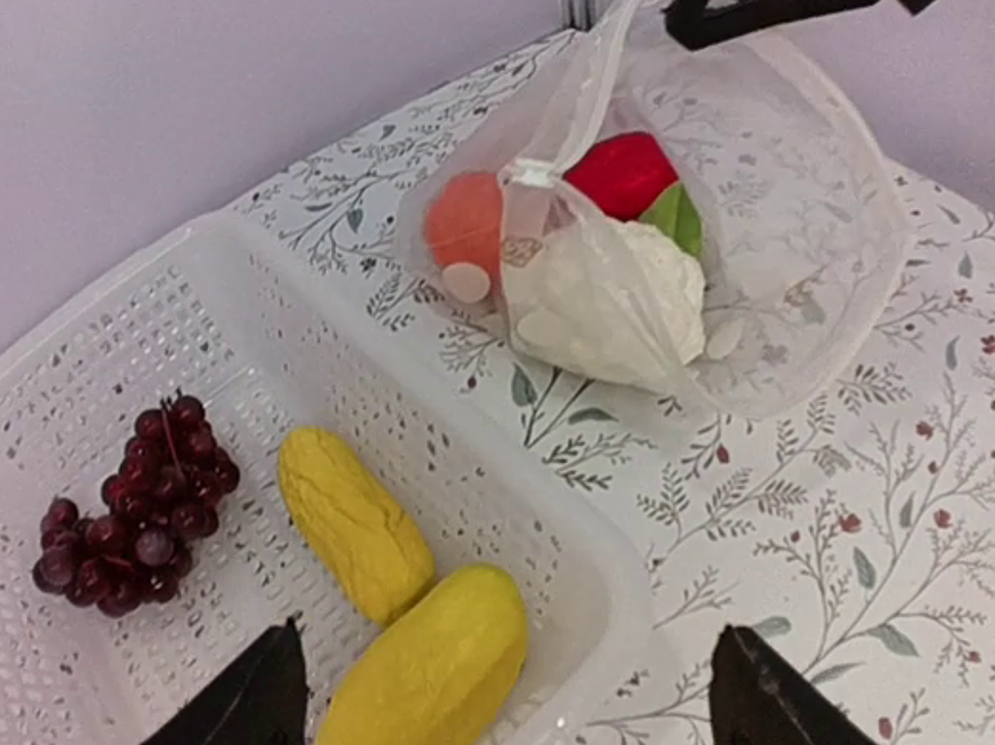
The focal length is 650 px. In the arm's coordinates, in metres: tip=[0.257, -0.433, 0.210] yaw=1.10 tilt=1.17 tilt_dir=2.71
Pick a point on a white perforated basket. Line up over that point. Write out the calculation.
White perforated basket: at (212, 313)
Going straight down, the gripper lands at: (542, 732)
Offset right in the image ~ -0.203 m
Offset up in the image ~ 0.241 m
Image right, in the arm's axes = (cos(yaw), sin(yaw)) = (cos(1.10), sin(1.10)) = (0.454, 0.891)
Image up, in the arm's axes = (-sin(yaw), cos(yaw)) = (-0.891, 0.454)
Move = offset right * image right + offset up * image up = -0.203 * (0.454, 0.891) + 0.241 * (-0.891, 0.454) = (-0.307, -0.071) m
Goal = tip + move = (0.257, -0.433) + (-0.307, -0.071) = (-0.050, -0.504) m
Length of the move = sqrt((-0.307)**2 + (-0.071)**2) = 0.315 m
Lined up before the move (within 0.02 m)? 0.315 >= 0.02, so no
